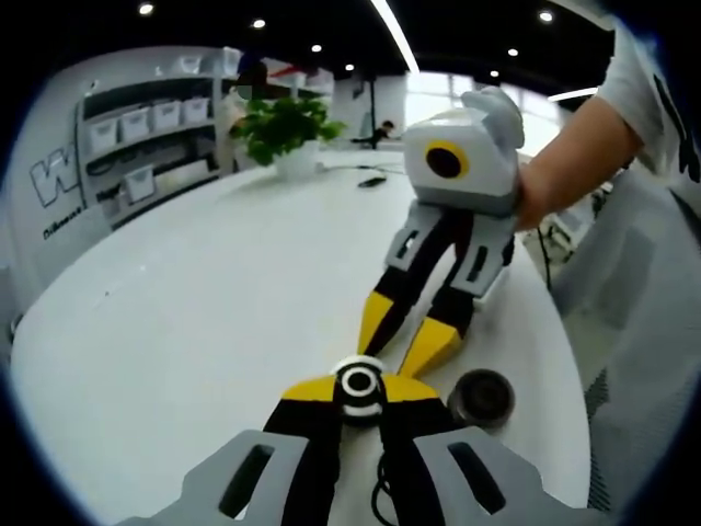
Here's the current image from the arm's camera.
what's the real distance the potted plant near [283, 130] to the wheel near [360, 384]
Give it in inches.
Around 27.0 in
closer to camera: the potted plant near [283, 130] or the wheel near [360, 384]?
The wheel
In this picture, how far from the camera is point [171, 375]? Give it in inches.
Around 5.1 in
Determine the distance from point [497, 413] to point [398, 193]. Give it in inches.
Around 19.7 in
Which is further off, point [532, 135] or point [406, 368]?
Point [532, 135]
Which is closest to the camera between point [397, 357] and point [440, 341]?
Point [440, 341]
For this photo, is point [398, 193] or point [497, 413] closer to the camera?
Point [497, 413]
